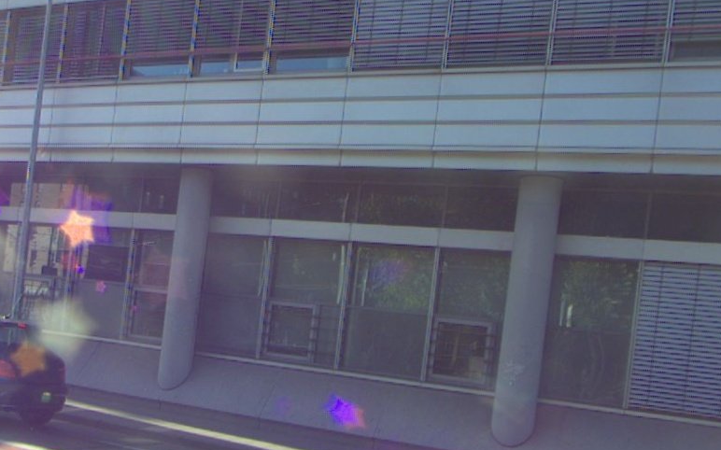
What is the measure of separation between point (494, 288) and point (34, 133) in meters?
8.81

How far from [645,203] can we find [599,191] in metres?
0.68

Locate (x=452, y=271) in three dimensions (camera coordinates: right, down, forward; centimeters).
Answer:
(147, 76, 1602)

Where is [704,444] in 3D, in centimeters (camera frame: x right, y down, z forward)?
(474, 301, 1395)

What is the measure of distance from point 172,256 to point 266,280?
1.77 m

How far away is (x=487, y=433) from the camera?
14.5m

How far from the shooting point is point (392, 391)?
50.7 ft

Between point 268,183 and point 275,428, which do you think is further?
point 268,183

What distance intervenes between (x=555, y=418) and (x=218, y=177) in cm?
723

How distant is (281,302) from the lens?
16.6m

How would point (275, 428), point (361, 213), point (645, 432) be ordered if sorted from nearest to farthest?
point (645, 432) → point (275, 428) → point (361, 213)

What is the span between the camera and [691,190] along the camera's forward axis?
14973mm

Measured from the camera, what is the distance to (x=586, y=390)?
14.9 m

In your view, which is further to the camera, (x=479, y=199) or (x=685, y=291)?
(x=479, y=199)

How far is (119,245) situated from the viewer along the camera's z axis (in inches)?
722

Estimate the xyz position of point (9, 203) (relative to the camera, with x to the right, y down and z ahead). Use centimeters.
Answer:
(-756, -55, 1924)

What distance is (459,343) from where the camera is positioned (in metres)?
20.4

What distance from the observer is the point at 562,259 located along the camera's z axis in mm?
15258

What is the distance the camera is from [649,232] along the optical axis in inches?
592

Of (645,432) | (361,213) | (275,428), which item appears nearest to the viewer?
(645,432)

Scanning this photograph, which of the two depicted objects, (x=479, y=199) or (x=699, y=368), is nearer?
(x=699, y=368)

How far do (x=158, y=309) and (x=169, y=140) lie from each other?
5.03m

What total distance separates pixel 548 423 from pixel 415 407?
2.01 metres
